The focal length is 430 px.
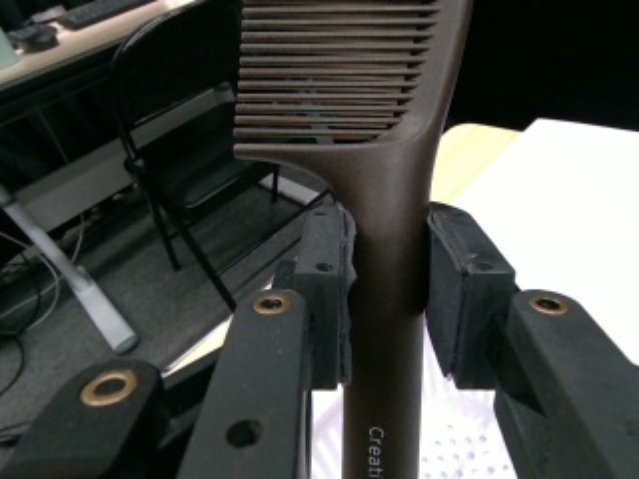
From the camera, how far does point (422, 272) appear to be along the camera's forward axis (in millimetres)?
101

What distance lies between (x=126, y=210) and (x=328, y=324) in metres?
1.934

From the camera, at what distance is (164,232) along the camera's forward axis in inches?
48.94

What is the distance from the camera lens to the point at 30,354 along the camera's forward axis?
4.393 ft

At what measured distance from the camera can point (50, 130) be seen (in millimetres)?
1451

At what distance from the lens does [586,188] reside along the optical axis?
0.360 m

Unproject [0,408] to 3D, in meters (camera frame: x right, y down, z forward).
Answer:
(-0.842, 0.449, 1.211)

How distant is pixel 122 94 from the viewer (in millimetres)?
806

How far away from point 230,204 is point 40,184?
588 millimetres

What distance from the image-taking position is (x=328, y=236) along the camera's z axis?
0.299 feet

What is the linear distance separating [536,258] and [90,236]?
1.754 meters

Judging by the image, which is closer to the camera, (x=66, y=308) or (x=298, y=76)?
(x=298, y=76)

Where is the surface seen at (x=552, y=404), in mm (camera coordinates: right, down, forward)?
(32, 23, 57)

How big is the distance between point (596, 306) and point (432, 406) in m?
0.132

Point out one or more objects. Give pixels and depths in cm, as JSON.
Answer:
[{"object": "comb", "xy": [386, 150], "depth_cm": 9.5}]

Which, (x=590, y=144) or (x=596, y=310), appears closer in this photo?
(x=596, y=310)

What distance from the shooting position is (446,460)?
22.6cm

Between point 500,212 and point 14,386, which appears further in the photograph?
point 14,386
